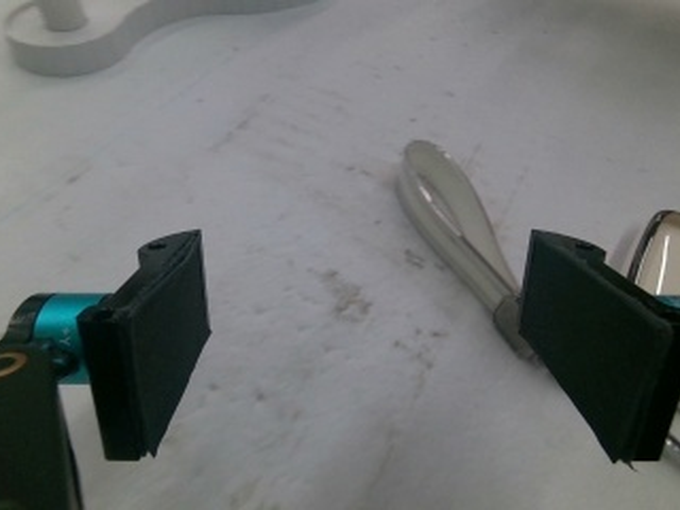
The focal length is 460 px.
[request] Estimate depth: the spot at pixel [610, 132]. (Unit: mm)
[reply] About 227 mm.
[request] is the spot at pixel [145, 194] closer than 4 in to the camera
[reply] No.
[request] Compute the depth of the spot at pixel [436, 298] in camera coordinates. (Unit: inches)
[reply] About 6.3 in.
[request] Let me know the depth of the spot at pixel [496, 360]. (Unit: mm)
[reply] About 148 mm.
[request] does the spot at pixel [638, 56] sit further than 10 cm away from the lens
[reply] Yes.
